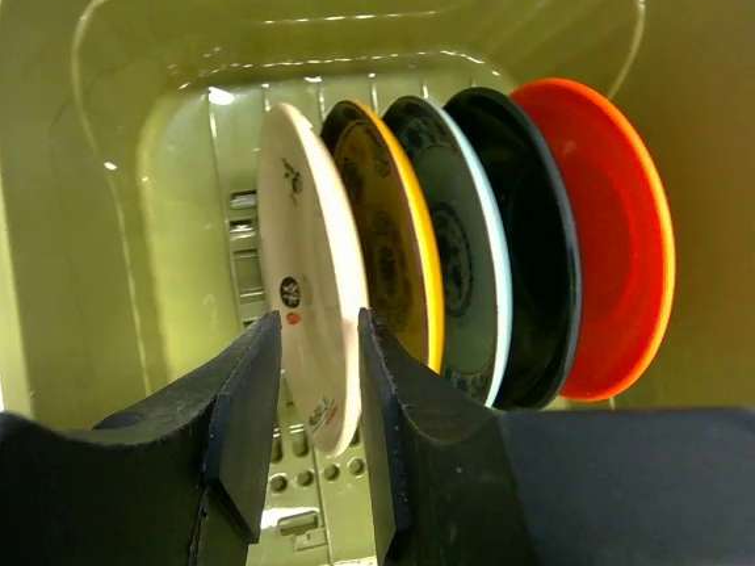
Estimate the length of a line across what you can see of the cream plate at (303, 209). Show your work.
True size ≈ 12.9 cm
Edges: (284, 104), (344, 448)
Size in the image = √((344 - 284)² + (448 - 104)²) = 349 px
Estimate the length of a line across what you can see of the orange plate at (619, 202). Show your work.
True size ≈ 12.1 cm
Edges: (579, 84), (629, 385)
Size in the image = √((629 - 579)² + (385 - 84)²) = 305 px
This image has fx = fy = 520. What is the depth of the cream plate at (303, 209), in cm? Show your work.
Depth = focal length × true size / size in the image = 520 × 12.9 / 349 = 19.2 cm
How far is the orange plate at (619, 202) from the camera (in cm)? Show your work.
Depth = focal length × true size / size in the image = 520 × 12.1 / 305 = 20.6 cm
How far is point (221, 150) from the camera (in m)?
0.30
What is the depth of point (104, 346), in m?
0.20
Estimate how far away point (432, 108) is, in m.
0.20
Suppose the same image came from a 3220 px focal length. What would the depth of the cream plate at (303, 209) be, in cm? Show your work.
Depth = focal length × true size / size in the image = 3220 × 12.9 / 349 = 119.0 cm
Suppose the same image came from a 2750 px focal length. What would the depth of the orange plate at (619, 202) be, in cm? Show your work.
Depth = focal length × true size / size in the image = 2750 × 12.1 / 305 = 109.1 cm
